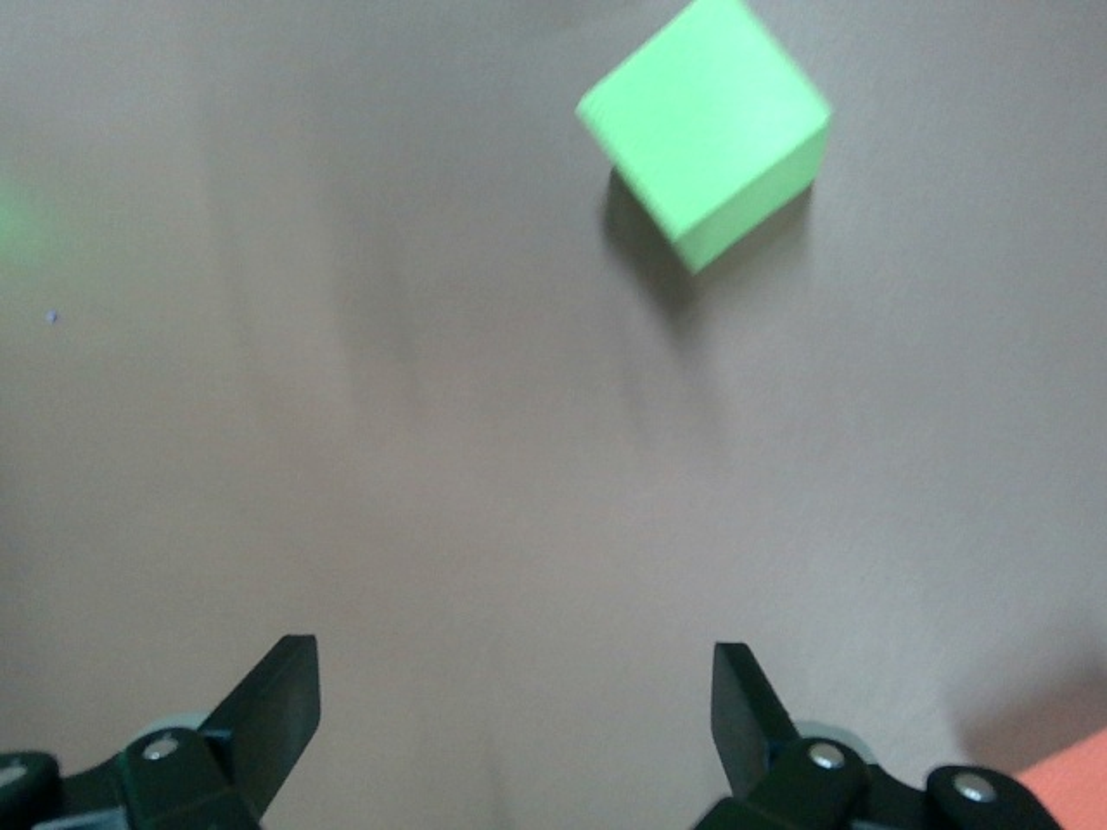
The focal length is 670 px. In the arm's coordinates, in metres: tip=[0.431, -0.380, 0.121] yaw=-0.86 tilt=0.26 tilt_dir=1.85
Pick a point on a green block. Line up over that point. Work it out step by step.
Green block: pixel (710, 120)
Going straight down, the gripper lands at: (606, 572)
Error right in the image ≈ 0.050 m
Error up in the image ≈ 0.162 m
Image right, in the arm's axes = (cos(yaw), sin(yaw)) = (cos(-0.86), sin(-0.86)) = (0.652, -0.758)
Image up, in the arm's axes = (-sin(yaw), cos(yaw)) = (0.758, 0.652)
Move = error right * image right + error up * image up = 0.050 * (0.652, -0.758) + 0.162 * (0.758, 0.652) = (0.155, 0.068) m
Goal = tip + move = (0.431, -0.380) + (0.155, 0.068) = (0.586, -0.312) m
Length of the move = sqrt(0.155^2 + 0.068^2) = 0.169 m
Lined up before moving (within 0.02 m)? 0.169 >= 0.02, so no
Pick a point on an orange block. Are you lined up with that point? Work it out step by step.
Orange block: pixel (1066, 782)
Going straight down, the gripper lands at: (606, 572)
Error right in the image ≈ 0.169 m
Error up in the image ≈ -0.072 m
Image right, in the arm's axes = (cos(yaw), sin(yaw)) = (cos(-0.86), sin(-0.86)) = (0.652, -0.758)
Image up, in the arm's axes = (-sin(yaw), cos(yaw)) = (0.758, 0.652)
Move = error right * image right + error up * image up = 0.169 * (0.652, -0.758) + (-0.072) * (0.758, 0.652) = (0.056, -0.175) m
Goal = tip + move = (0.431, -0.380) + (0.056, -0.175) = (0.487, -0.555) m
Length of the move = sqrt(0.056^2 + (-0.175)^2) = 0.184 m
Lined up (within 0.02 m)? 0.184 >= 0.02, so no
